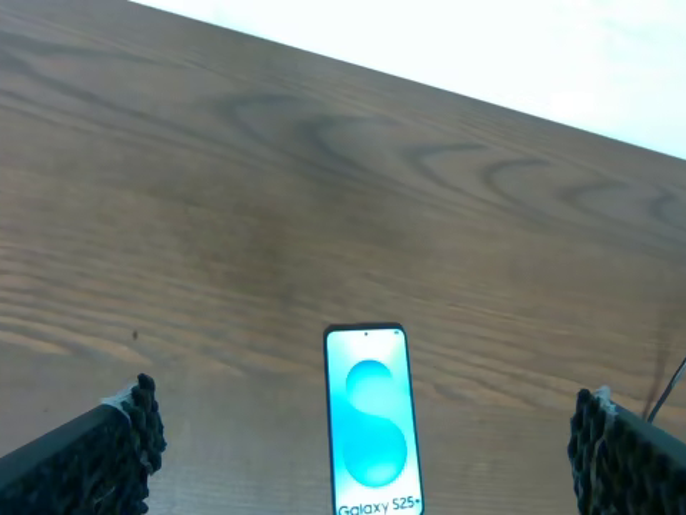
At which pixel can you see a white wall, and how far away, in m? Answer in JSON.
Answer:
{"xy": [625, 72], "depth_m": 0.488}

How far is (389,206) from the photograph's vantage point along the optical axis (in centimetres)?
47.1

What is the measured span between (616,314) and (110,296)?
502 millimetres

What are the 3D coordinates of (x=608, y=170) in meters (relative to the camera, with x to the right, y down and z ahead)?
(0.335, -0.109, 0.564)

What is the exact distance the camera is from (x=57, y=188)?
0.403 metres

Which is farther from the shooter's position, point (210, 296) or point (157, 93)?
point (157, 93)

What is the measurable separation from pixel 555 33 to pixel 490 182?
16.1cm

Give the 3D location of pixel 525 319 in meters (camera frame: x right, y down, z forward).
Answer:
(0.186, 0.064, 0.464)

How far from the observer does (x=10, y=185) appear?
1.298 feet

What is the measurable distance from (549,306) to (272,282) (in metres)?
0.287

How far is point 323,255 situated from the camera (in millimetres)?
437

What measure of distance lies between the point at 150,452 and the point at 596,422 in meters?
0.094

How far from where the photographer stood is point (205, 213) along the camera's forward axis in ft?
1.393

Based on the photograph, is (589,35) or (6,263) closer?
(6,263)

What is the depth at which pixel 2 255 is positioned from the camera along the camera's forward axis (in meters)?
0.376

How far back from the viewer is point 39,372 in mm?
355

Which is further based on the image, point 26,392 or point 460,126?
point 460,126

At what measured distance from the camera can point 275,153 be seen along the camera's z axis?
461 millimetres
